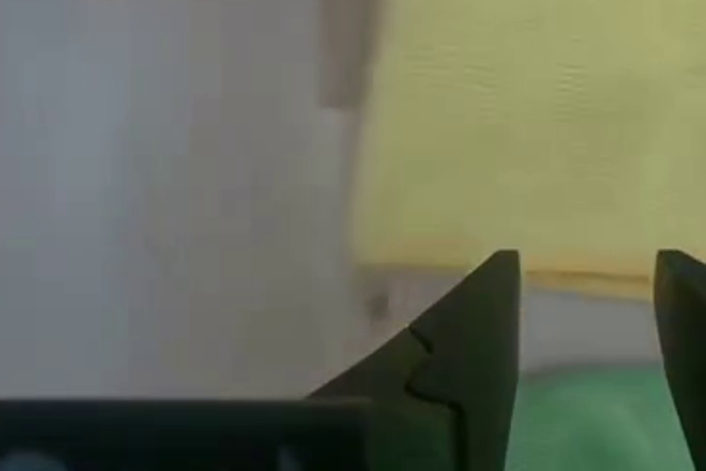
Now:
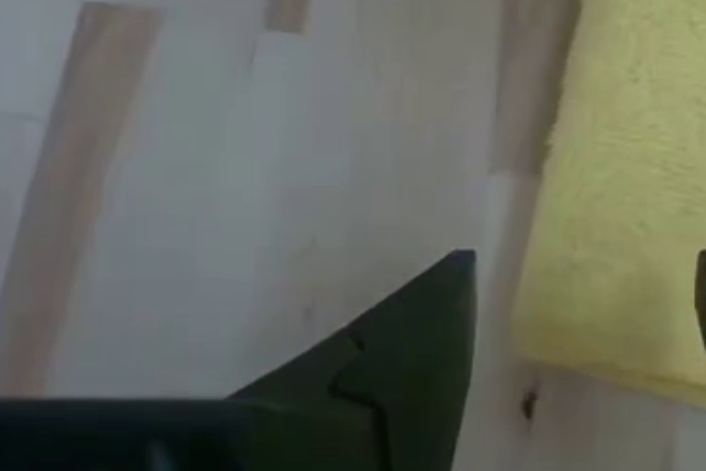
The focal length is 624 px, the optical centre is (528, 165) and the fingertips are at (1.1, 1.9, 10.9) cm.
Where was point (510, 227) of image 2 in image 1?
[346, 152]
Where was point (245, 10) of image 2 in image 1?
out of view
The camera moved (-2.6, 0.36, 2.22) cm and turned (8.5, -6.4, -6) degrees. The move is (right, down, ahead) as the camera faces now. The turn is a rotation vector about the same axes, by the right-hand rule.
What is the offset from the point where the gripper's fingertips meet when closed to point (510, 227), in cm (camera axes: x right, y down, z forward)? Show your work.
Match in image 1: (346, 152)
Lens distortion: small
Without the rotation = (346, 152) rotated by (-8.5, 6.4, 6) degrees = (416, 229)
Disparity in x = 416 - 510 = -94 px
Pixels from centre = 416 - 528 = -112 px
Depth = (focal length * move right - pixels from centre * move ahead) / disparity = (624 * (-2.6) - (-112) * 2.22) / (-94) = (-1622.4 - (-248.64)) / (-94) = -1373.76 / (-94) = 14.6 cm
Right of the camera = (x - centre x) * depth / focal length = (510 - 528) * 14.6 / 624 = -0.4 cm
Down from the camera = (y - centre y) * depth / focal length = (227 - 165) * 14.6 / 624 = 1.5 cm
Offset = (right, down, depth) - fingertips = (-0.4, 1.5, 14.6) - (1.1, 1.9, 10.9) = (-1.5, -0.4, 3.7) cm
Between the fingers? no
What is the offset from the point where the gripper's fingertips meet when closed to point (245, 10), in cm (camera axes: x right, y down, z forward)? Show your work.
Match in image 1: out of view, so can't triangulate
Depth ≈ 13.9 cm
Right of the camera = (x - centre x) * depth / focal length = (245 - 528) * 13.9 / 624 = -6.3 cm
Down from the camera = (y - centre y) * depth / focal length = (10 - 165) * 13.9 / 624 = -3.5 cm
Offset = (right, down, depth) - fingertips = (-6.3, -3.5, 13.9) - (1.1, 1.9, 10.9) = (-7.4, -5.4, 3.0) cm
Between the fingers? no
